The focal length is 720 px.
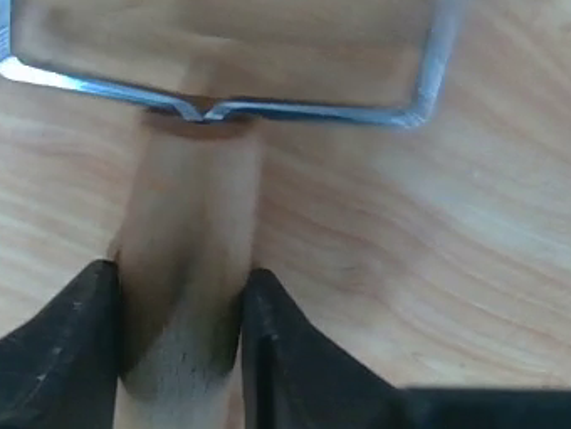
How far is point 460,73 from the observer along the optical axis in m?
0.131

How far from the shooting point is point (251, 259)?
0.149m

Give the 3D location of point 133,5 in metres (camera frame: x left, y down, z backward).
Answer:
(0.024, -0.032, -0.109)

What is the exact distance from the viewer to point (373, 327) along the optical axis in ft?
0.520

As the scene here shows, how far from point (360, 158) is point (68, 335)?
0.065 metres

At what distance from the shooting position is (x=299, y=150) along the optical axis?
13.7 cm

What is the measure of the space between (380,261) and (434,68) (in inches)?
1.64

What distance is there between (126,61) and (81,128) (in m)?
0.018

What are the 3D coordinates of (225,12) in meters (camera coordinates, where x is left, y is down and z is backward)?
(0.009, -0.031, -0.109)

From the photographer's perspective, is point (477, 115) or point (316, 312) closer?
point (477, 115)

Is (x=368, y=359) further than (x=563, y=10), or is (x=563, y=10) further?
(x=368, y=359)

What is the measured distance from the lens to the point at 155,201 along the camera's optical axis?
0.406 ft

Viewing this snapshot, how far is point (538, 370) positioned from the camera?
6.52 inches

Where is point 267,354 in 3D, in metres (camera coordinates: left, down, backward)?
(0.003, 0.019, -0.098)

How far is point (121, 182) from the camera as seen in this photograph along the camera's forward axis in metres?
0.139

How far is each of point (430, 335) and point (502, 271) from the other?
0.021 metres

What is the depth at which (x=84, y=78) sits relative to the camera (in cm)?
12.4

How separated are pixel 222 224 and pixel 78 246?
38mm

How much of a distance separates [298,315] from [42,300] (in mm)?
67

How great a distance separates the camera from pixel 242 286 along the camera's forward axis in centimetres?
13.5

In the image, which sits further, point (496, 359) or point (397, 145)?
point (496, 359)
